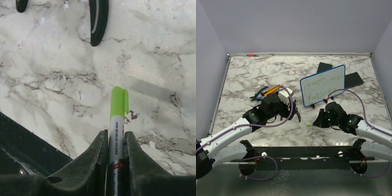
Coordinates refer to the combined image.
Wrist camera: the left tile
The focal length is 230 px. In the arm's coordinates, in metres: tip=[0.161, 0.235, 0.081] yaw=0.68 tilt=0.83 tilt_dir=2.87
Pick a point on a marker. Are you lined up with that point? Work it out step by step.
Marker: at (118, 105)
Where the gripper would land if lowered vertically: (121, 135)
Error right in the picture ≈ -0.016 m
Error up in the picture ≈ 0.015 m
Picture right, in the arm's axes = (cos(yaw), sin(yaw)) = (cos(0.68), sin(0.68)) = (0.778, 0.629)
Picture up, in the arm's axes = (-sin(yaw), cos(yaw)) = (-0.629, 0.778)
Move = error right × picture right + error up × picture up = -0.016 × (0.778, 0.629) + 0.015 × (-0.629, 0.778) = (-0.022, 0.002) m
Goal = tip + move = (0.161, 0.235) + (-0.022, 0.002) = (0.139, 0.237) m
Length of the move = √((-0.022)² + 0.002²) = 0.022 m
Lined up (within 0.02 m)? 0.022 ≥ 0.02, so no
